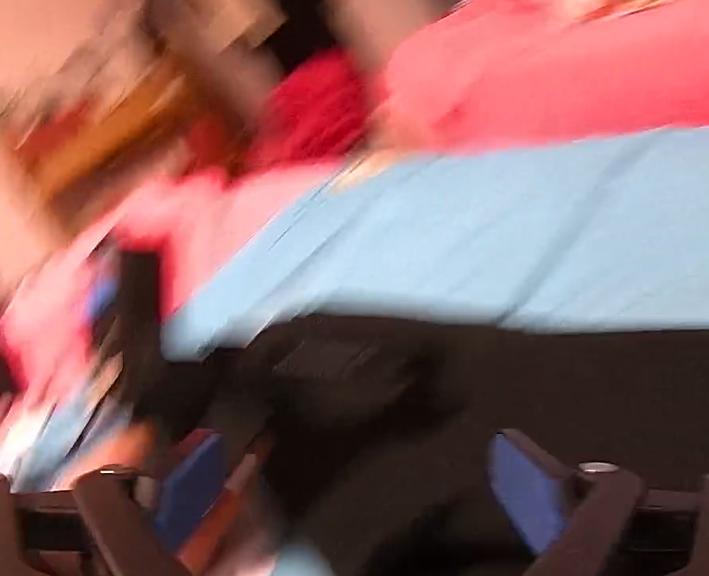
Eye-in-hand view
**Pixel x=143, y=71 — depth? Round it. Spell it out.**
Two hundred six centimetres

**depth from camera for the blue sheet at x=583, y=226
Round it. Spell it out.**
Thirty-seven centimetres

